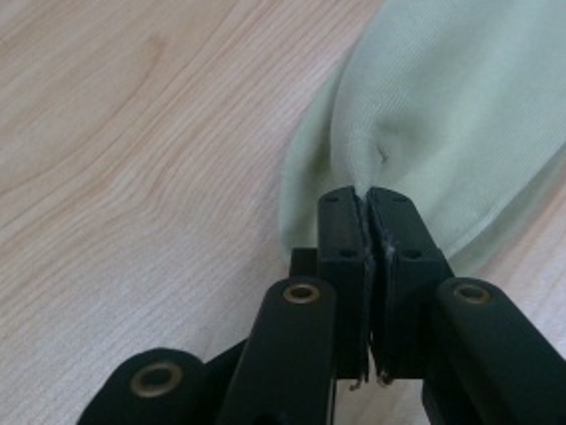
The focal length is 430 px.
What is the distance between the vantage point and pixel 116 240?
143 mm

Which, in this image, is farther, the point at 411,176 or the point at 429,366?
the point at 411,176

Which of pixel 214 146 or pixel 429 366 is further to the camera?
pixel 214 146

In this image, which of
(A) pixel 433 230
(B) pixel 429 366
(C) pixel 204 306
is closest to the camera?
(B) pixel 429 366

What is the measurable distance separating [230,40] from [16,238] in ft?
0.331

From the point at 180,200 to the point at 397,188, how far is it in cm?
7.1

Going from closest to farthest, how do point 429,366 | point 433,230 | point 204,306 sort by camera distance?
point 429,366 → point 433,230 → point 204,306

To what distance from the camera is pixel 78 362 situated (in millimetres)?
131

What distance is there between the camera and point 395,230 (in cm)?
8.3

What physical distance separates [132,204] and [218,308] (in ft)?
0.152

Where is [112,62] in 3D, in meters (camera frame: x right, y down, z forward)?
(-0.064, -0.057, 0.170)

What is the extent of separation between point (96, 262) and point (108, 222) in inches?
0.53

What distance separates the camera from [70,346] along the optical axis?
0.435 ft

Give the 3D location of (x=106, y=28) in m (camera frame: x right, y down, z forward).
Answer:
(-0.069, -0.073, 0.177)

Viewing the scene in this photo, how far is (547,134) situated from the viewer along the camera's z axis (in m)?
0.115

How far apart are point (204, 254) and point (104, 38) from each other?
0.100 m

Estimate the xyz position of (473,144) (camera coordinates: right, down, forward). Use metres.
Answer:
(0.054, -0.019, 0.118)

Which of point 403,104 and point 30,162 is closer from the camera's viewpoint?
point 403,104

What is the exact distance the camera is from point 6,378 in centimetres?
13.2

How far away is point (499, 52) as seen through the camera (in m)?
0.125

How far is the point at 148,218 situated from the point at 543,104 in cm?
12.6

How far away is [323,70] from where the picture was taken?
0.156 m

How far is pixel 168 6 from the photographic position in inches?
6.96
